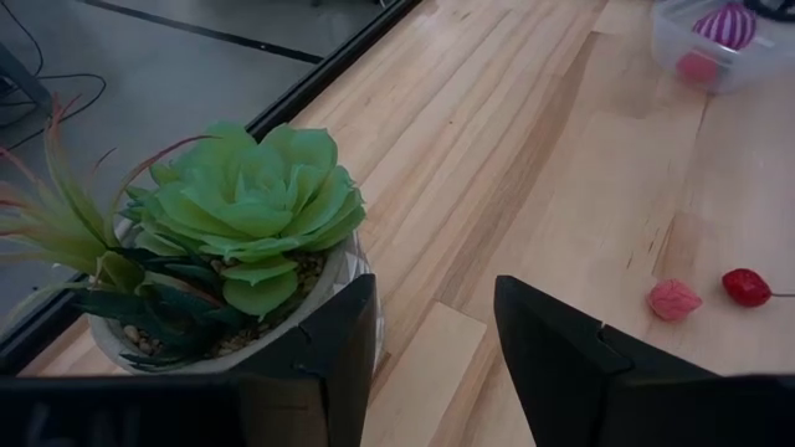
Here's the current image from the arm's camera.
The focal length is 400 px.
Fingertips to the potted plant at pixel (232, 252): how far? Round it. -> 8 cm
